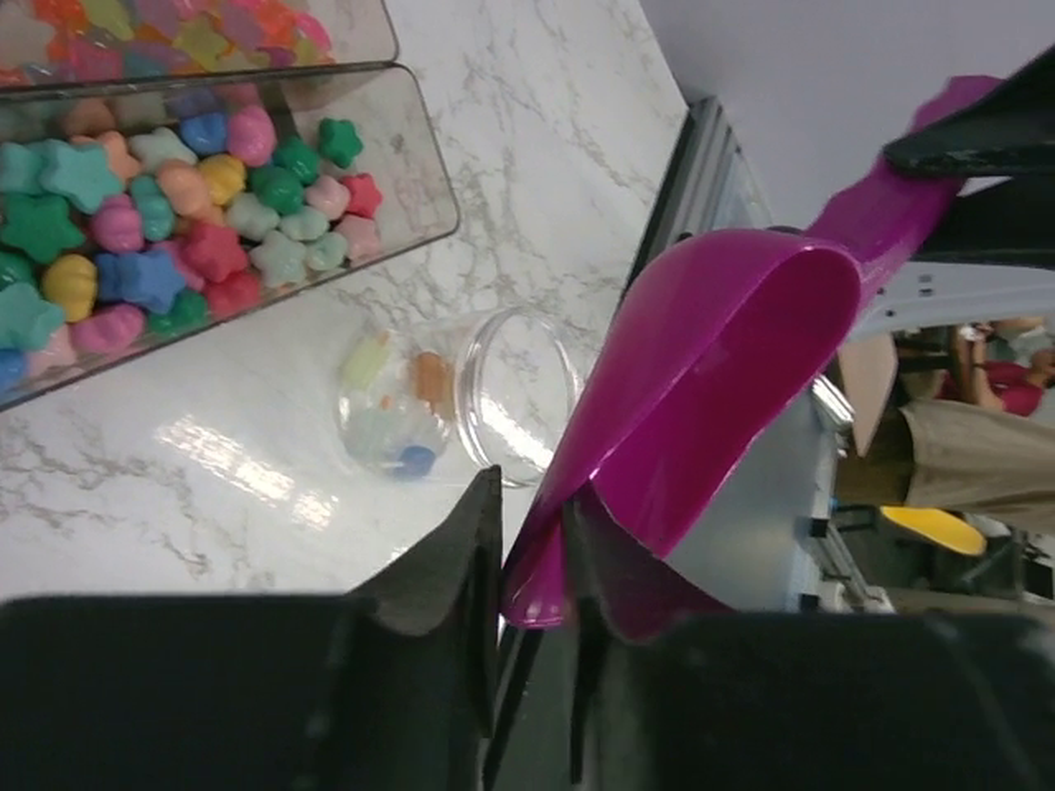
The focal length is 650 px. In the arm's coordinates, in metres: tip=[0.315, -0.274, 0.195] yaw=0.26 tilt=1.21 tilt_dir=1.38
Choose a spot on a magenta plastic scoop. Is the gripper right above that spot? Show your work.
Magenta plastic scoop: at (742, 333)
Where the gripper would land: (199, 478)
Gap right in the image ≈ 0.052 m
Gap up in the image ≈ 0.038 m
Image right, in the arm's axes = (cos(yaw), sin(yaw)) = (cos(0.26), sin(0.26)) = (0.966, 0.257)
Image up, in the arm's axes = (-sin(yaw), cos(yaw)) = (-0.257, 0.966)
Move = gap right · image right + gap up · image up = 0.052 · (0.966, 0.257) + 0.038 · (-0.257, 0.966) = (0.040, 0.050) m
New position = tip + move = (0.315, -0.274) + (0.040, 0.050) = (0.355, -0.224) m
Length of the move = √(0.040² + 0.050²) = 0.064 m
Lined up (within 0.02 m)? 0.064 ≥ 0.02, so no
